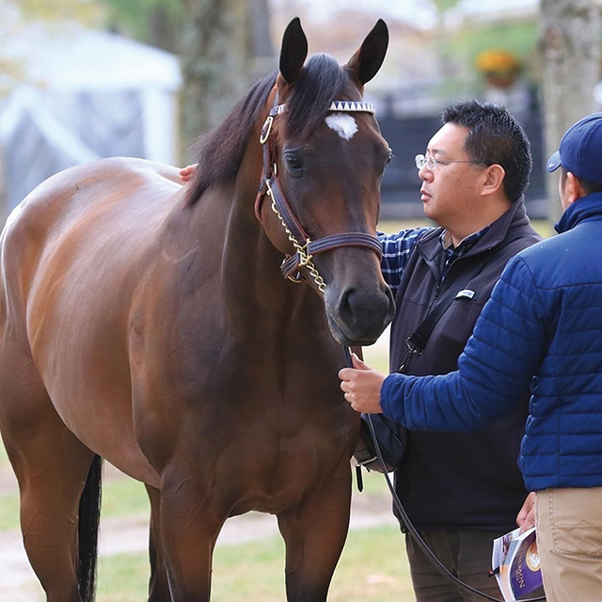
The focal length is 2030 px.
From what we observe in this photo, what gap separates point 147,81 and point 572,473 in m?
31.4

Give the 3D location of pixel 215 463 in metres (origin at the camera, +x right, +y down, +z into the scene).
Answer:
(-0.22, 0.42, 5.26)

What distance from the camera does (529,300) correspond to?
13.6 ft

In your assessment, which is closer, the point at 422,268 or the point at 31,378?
the point at 422,268

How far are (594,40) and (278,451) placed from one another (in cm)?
707

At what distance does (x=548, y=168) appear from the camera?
4.68 metres

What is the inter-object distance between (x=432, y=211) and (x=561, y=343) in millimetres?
1396

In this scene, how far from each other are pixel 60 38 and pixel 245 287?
26.4 meters

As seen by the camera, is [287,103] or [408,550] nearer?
[287,103]

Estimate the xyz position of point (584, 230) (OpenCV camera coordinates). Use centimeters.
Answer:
(59, -15, 423)

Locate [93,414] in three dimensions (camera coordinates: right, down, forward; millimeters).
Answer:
(-657, 359, 6418)

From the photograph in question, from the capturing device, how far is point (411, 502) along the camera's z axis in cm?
574

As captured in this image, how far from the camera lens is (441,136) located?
5.49m

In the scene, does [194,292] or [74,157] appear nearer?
[194,292]

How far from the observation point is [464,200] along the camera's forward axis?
5418mm

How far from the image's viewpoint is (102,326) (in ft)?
20.5

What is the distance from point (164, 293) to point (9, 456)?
91.0 inches

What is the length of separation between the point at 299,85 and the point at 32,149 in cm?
3229

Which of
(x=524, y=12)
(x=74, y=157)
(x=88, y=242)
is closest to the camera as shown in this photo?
(x=88, y=242)

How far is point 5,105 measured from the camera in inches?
1448

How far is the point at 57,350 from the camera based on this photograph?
684 cm

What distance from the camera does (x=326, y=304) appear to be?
4496mm

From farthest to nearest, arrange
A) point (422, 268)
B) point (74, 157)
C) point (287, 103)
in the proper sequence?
point (74, 157), point (422, 268), point (287, 103)
